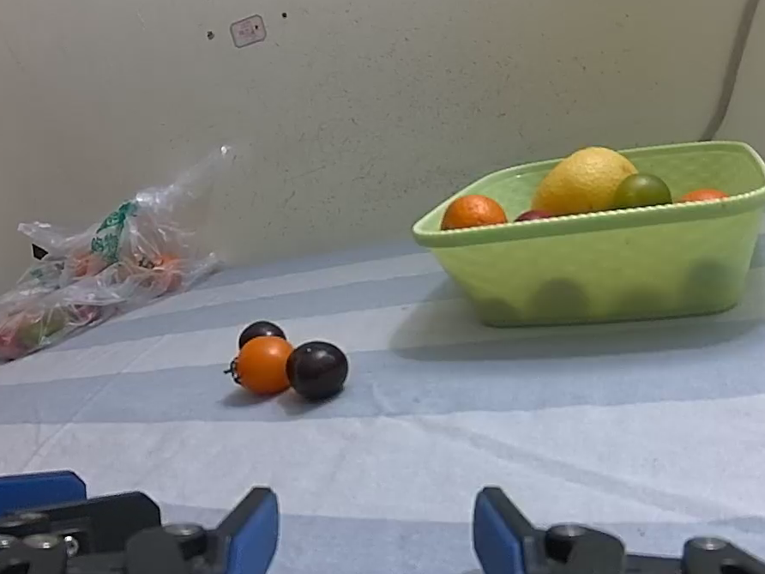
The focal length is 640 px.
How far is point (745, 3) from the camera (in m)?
0.370
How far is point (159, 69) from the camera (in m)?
0.553
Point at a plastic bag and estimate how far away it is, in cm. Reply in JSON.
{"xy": [141, 250], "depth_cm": 59.2}
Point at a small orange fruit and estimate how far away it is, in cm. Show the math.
Pixel: (260, 367)
Edge pixels: (258, 394), (264, 336)
Apparent size = √((264 - 258)² + (394 - 336)²) = 58 px
Real size ≈ 2.8 cm
Distance = focal length × real size / apparent size = 640 × 2.8 / 58 = 30.9 cm
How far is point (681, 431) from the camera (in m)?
0.193
